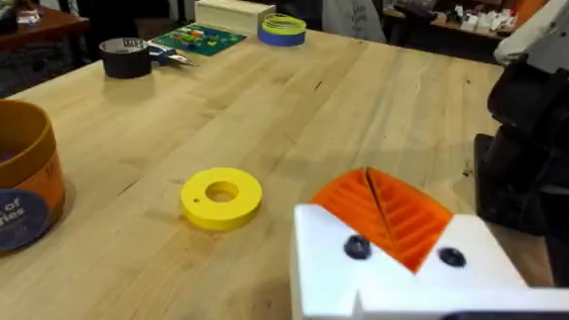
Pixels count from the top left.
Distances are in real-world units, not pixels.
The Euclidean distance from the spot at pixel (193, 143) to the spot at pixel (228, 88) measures 185 mm.
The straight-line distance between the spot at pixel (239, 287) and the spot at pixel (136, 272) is 96 mm.
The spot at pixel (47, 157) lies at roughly 323 mm from the camera.
